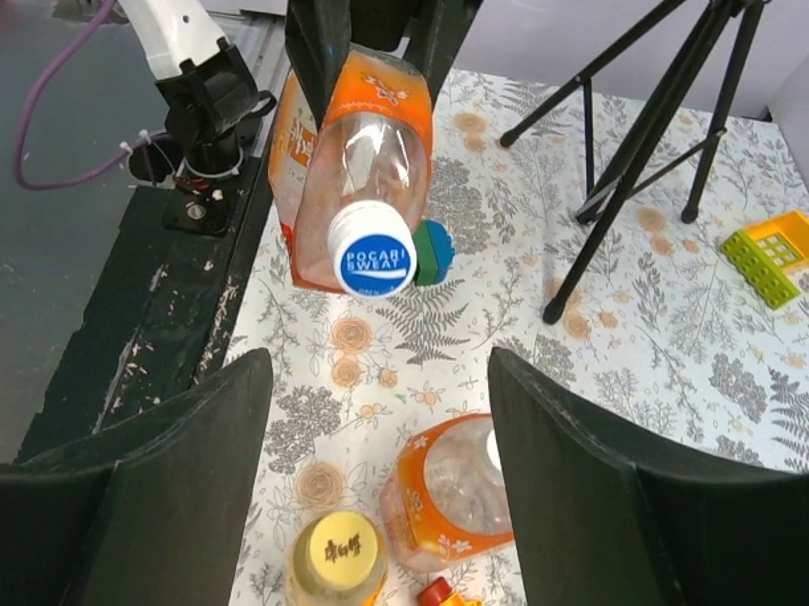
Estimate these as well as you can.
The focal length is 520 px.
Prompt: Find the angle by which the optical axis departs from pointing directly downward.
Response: approx. 32 deg

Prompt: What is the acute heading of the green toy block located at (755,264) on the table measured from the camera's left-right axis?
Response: approx. 63 deg

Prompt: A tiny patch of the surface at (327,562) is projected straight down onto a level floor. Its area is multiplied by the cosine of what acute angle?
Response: approx. 0 deg

